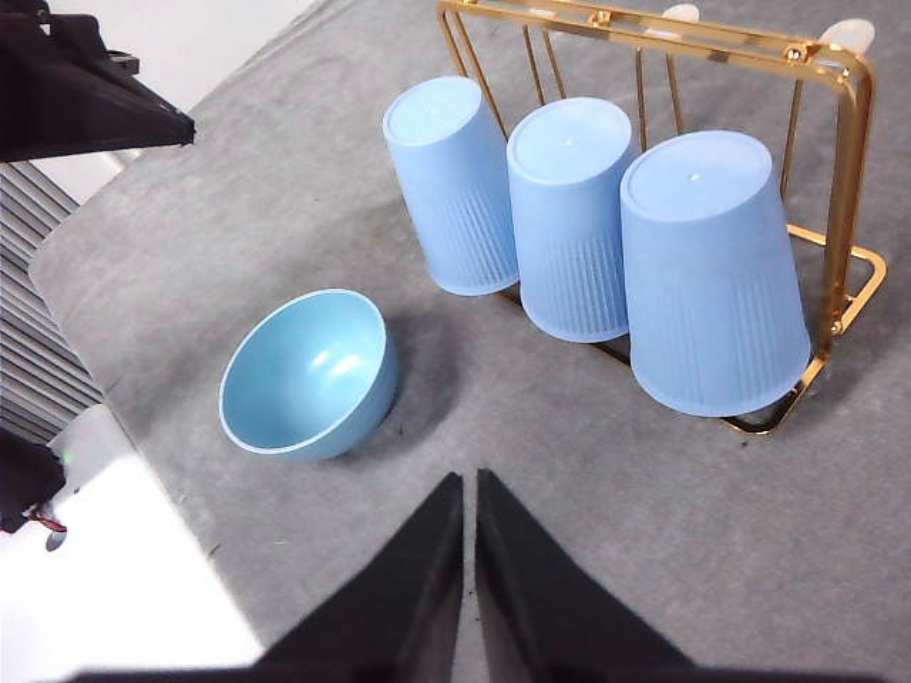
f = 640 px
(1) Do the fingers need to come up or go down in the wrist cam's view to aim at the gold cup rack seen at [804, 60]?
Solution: Up
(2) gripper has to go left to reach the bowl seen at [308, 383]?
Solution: Yes
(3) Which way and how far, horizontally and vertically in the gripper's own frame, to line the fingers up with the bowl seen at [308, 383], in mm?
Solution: Left: 113 mm, down: 122 mm
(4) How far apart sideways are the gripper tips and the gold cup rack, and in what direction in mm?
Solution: Right: 116 mm
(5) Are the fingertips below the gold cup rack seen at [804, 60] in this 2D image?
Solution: Yes
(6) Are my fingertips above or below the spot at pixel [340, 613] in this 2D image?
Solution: Above
